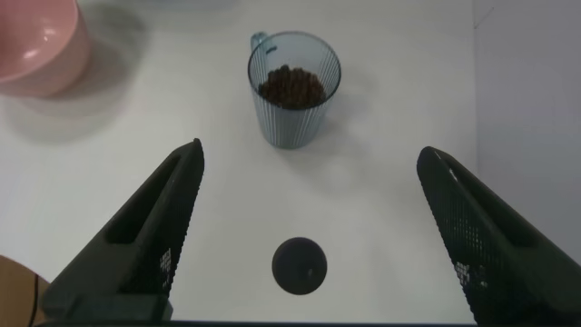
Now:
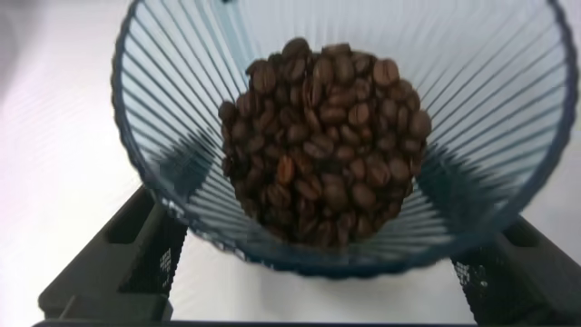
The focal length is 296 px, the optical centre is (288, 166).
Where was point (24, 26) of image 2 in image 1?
[144, 43]
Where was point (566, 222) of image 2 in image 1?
[389, 144]
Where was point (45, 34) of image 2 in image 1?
[156, 47]
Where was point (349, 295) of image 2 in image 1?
[301, 167]
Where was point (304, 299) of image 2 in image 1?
[282, 168]
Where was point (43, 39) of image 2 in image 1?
[155, 50]
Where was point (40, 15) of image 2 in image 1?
[152, 38]
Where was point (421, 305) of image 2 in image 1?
[329, 172]
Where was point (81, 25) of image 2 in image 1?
[174, 44]
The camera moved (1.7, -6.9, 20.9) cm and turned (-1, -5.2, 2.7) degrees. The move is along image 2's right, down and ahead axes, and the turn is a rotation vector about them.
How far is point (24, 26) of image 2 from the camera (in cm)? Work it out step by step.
Same point in image 1: (144, 43)
Lens distortion: small
Without the rotation = (144, 43) rotated by (1, 5.2, -2.7) degrees = (170, 48)
Parallax in x = 170 - 24 = 146 px
Pixels from centre = 170 - 288 = -118 px
Depth = (focal length * move right - pixels from centre * move ahead) / parallax = (296 * 1.7 - (-118) * 20.9) / 146 = (503.2 - (-2466.2)) / 146 = 2969.4 / 146 = 20.3 cm
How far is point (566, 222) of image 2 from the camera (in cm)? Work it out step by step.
Same point in image 1: (389, 144)
Lens distortion: small
Without the rotation = (389, 144) rotated by (1, 5.2, -2.7) degrees = (419, 132)
Parallax in x = 419 - 566 = -147 px
Pixels from centre = 419 - 288 = 131 px
Depth = (focal length * move right - pixels from centre * move ahead) / parallax = (296 * 1.7 - 131 * 20.9) / (-147) = (503.2 - 2737.9) / (-147) = -2234.7 / (-147) = 15.2 cm
